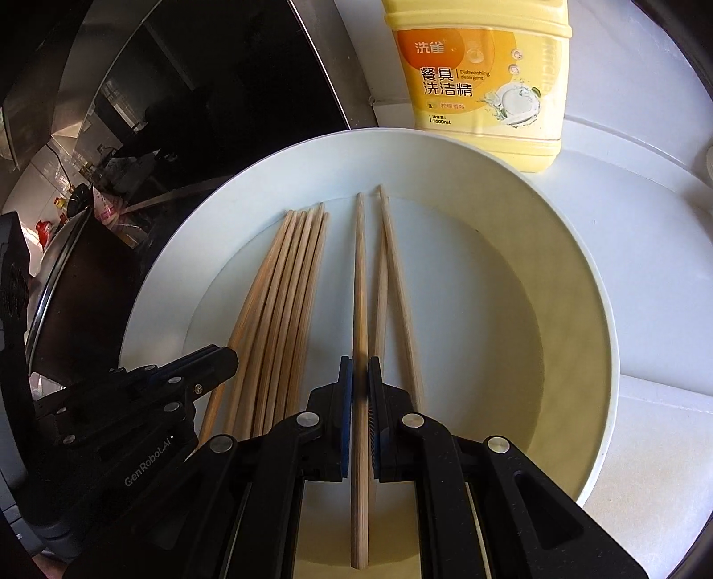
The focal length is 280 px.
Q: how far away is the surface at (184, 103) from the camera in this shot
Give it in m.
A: 0.216 m
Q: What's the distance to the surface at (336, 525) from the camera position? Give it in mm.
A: 113 mm
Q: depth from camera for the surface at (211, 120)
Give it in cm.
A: 24.3 cm
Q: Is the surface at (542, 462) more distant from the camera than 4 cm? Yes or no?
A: yes
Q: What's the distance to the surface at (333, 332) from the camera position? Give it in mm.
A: 164 mm
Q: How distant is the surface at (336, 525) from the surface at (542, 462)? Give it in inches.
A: 4.3 in
